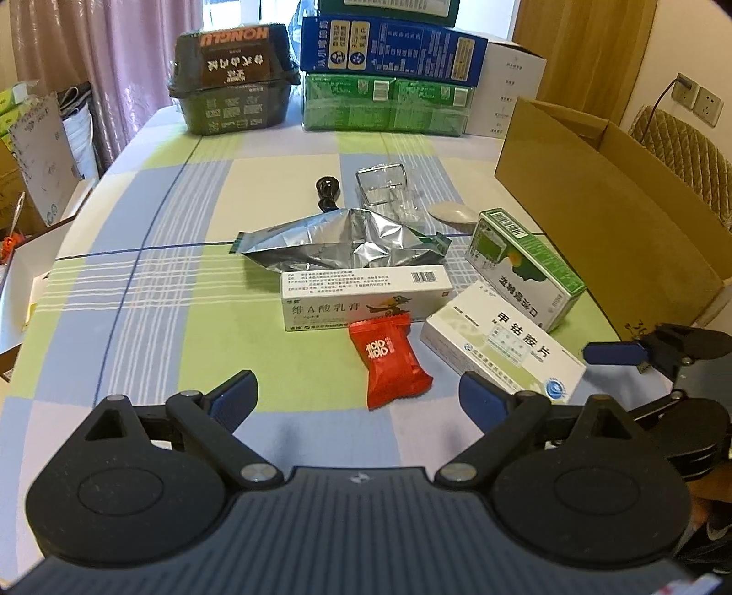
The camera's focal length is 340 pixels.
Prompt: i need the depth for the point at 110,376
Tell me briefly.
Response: The estimated depth of the point at 110,376 from the camera is 20.6 centimeters.

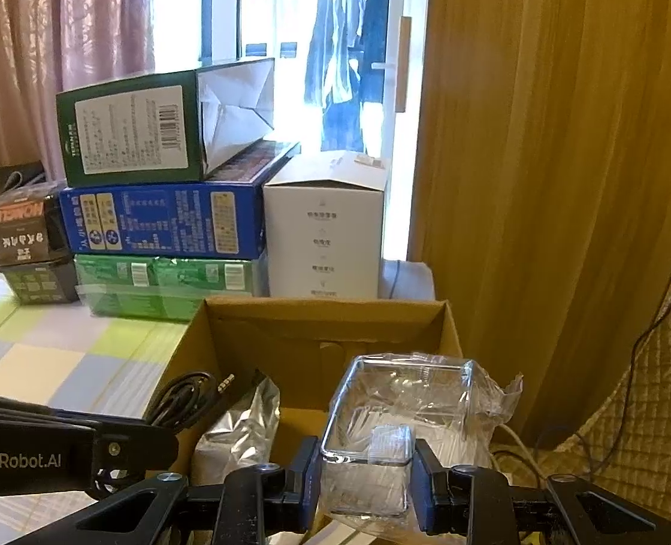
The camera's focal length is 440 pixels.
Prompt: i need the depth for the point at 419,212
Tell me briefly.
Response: The estimated depth of the point at 419,212 from the camera is 66.2 centimeters.

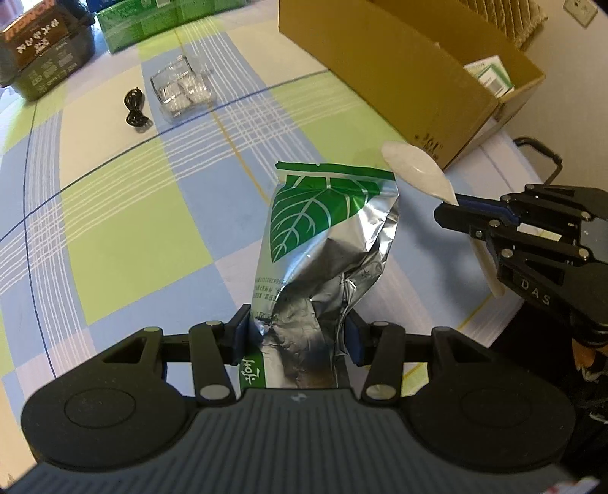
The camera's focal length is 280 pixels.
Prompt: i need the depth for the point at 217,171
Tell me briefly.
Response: The estimated depth of the point at 217,171 from the camera is 27.3 centimeters.

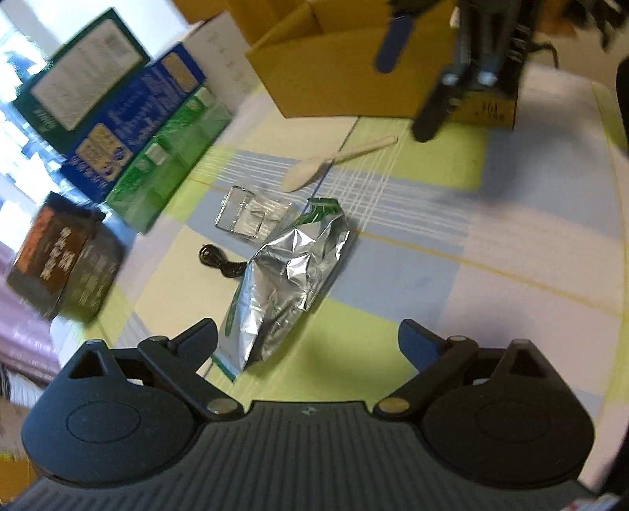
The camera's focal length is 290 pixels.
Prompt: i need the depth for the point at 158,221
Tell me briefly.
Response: The estimated depth of the point at 158,221 from the camera is 42.7 centimeters.

